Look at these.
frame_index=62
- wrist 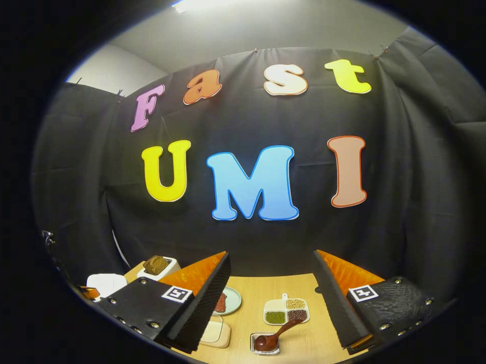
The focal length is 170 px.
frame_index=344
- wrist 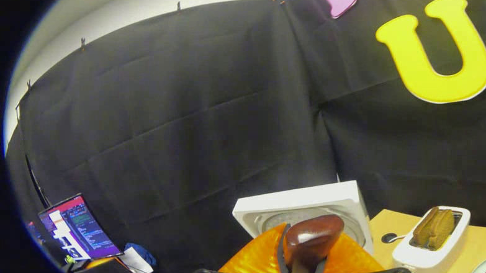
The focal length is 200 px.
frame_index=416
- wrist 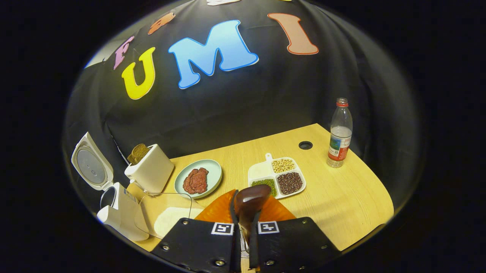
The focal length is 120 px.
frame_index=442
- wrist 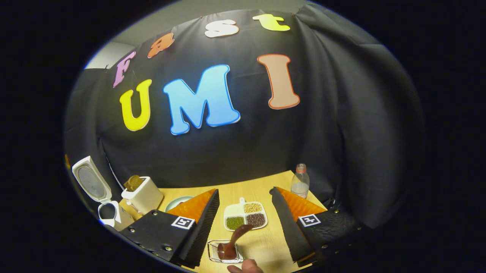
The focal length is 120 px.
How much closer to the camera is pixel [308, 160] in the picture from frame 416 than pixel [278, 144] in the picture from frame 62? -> 0.216 metres
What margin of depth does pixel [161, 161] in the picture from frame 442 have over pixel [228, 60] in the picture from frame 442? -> 0.106 metres
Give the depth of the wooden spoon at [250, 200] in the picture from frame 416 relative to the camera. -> 0.084 metres
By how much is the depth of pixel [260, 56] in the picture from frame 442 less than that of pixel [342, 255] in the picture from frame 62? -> 0.094 metres
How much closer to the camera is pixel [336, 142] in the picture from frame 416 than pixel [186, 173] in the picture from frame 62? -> 0.418 metres
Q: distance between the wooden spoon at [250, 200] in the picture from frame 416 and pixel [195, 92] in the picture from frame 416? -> 0.464 metres
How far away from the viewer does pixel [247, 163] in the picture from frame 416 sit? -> 0.416 metres
